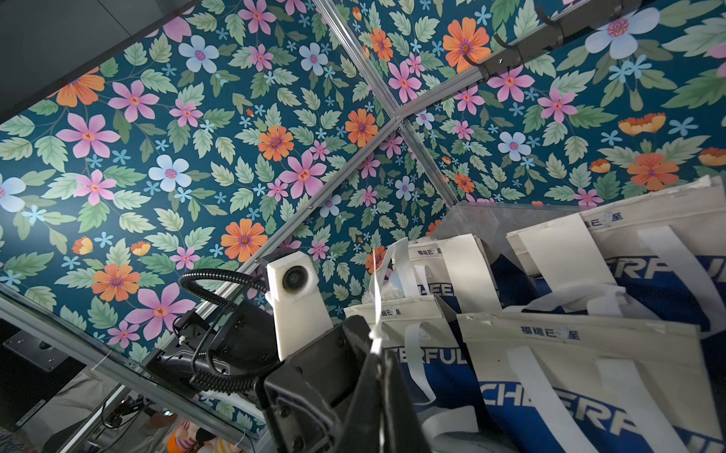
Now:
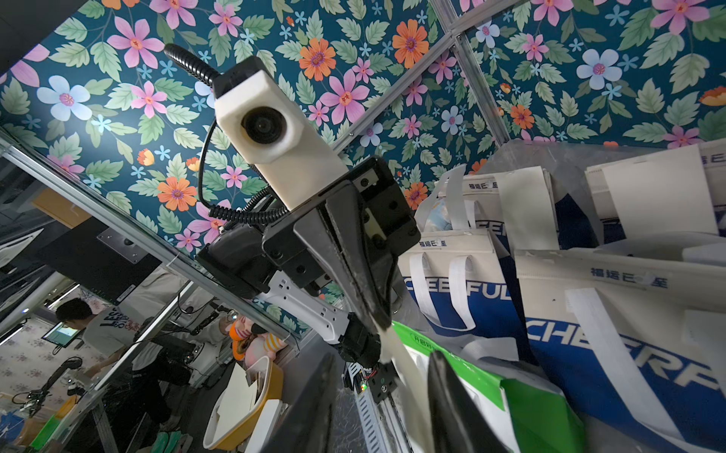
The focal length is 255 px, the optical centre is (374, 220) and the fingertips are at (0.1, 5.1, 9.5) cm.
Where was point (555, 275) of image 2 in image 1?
[495, 336]
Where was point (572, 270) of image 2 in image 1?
[507, 330]
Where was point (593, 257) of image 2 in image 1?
[519, 316]
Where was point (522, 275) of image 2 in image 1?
[467, 338]
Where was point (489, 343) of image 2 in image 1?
[446, 417]
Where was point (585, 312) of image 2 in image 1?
[524, 370]
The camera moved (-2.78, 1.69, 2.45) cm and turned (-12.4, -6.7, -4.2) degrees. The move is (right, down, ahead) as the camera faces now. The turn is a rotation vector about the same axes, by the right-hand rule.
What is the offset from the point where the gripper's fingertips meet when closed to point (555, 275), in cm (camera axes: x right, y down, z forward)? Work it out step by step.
Match in image 1: (495, 336)
Lens distortion: small
With the camera's turn undone = (495, 336) rotated by (12.4, 6.7, 4.2) degrees = (516, 289)
Shift in x = 516 - 555 = -39 px
Pixels from centre = 516 - 374 = 142 px
Depth = (focal length * move right - pixels from centre * move ahead) / shift = (255 * (-2.78) - 142 * 2.45) / (-39) = (-708.9 - 347.9) / (-39) = -1056.8 / (-39) = 27.1 cm
Right of the camera ~ 19.2 cm
Down from the camera ~ 5.5 cm
From the fingertips = (right, down, depth) - fingertips = (19.2, 5.5, 27.1) - (0.1, 5.1, 9.5) = (19.1, 0.4, 17.6) cm
Would the fingertips close on that exact spot? no
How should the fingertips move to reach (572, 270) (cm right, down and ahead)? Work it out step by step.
Match in image 1: (507, 330)
Lens distortion: small
With the camera's turn undone = (507, 330) rotated by (12.4, 6.7, 4.2) degrees = (529, 284)
Shift in x = 529 - 572 = -43 px
Pixels from centre = 529 - 374 = 155 px
Depth = (focal length * move right - pixels from centre * move ahead) / shift = (255 * (-2.78) - 155 * 2.45) / (-43) = (-708.9 - 379.75) / (-43) = -1088.65 / (-43) = 25.3 cm
Right of the camera ~ 19.6 cm
Down from the camera ~ 4.7 cm
From the fingertips = (right, down, depth) - fingertips = (19.6, 4.7, 25.3) - (0.1, 5.1, 9.5) = (19.5, -0.4, 15.8) cm
Would the fingertips close on that exact spot? no
